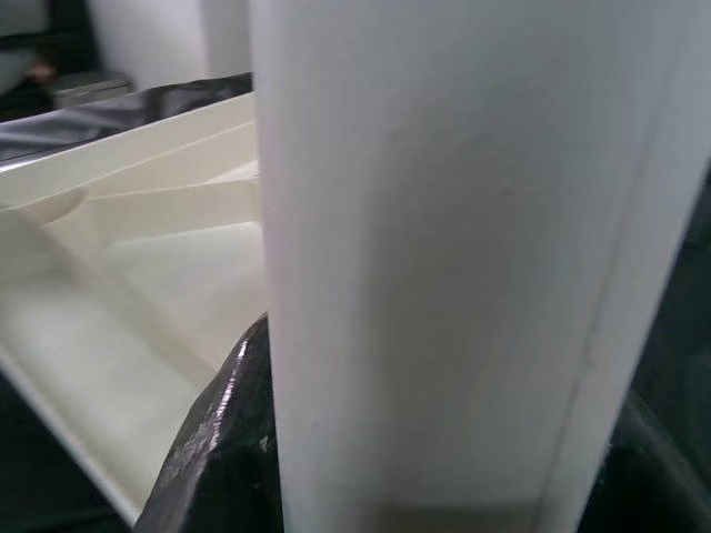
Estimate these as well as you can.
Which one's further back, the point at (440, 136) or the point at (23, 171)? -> the point at (23, 171)
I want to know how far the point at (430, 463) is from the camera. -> approximately 53 mm
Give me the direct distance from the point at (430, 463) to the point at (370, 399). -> approximately 11 mm
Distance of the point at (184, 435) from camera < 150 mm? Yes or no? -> yes
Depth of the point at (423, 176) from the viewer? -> approximately 47 mm
